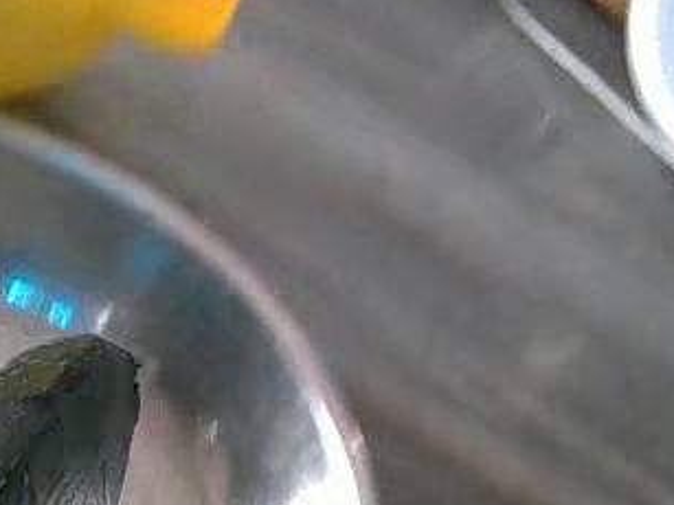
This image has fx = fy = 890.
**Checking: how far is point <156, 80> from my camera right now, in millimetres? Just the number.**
261

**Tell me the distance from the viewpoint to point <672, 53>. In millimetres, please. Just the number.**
353

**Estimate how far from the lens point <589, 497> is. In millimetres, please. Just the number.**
220

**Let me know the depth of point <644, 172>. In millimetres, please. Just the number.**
376

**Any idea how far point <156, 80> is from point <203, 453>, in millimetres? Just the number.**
137

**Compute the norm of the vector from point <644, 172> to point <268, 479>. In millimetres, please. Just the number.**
273

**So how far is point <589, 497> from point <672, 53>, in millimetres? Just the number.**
205

